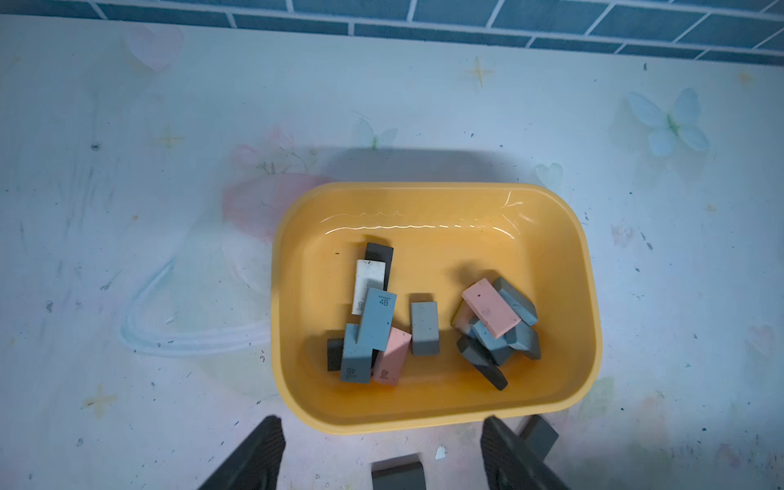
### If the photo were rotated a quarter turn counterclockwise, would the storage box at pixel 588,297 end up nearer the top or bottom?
Top

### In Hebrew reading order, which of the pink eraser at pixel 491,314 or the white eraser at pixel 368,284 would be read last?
The white eraser

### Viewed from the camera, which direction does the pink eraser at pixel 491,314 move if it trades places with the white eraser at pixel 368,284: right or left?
Left

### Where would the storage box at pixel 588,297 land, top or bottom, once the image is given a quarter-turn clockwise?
Bottom

